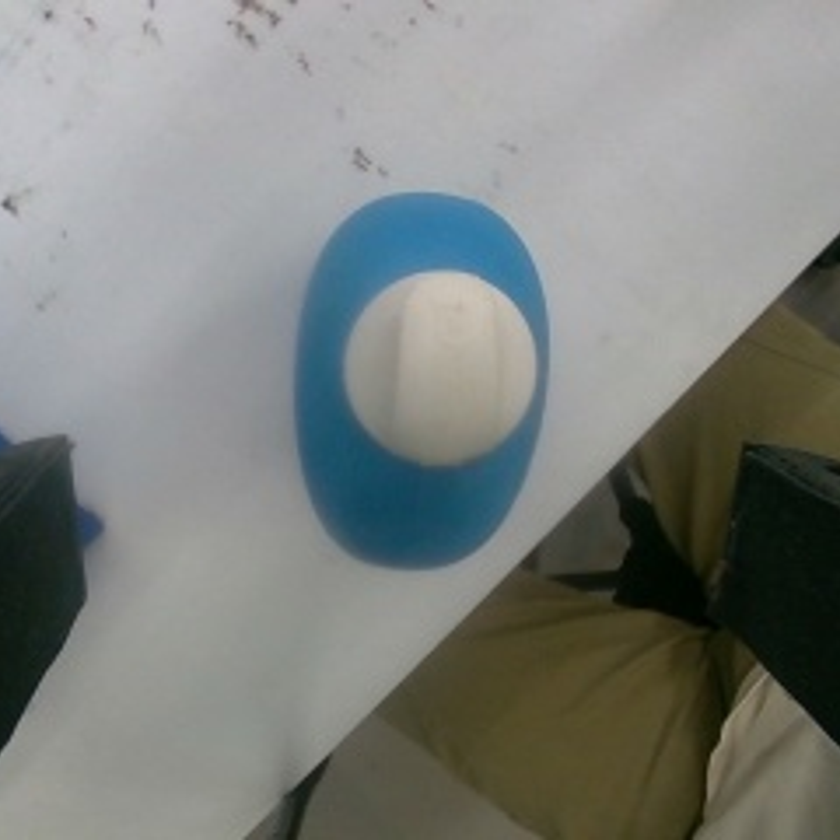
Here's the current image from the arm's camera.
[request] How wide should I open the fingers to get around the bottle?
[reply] 46 millimeters
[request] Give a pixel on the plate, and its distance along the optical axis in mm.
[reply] plate not found
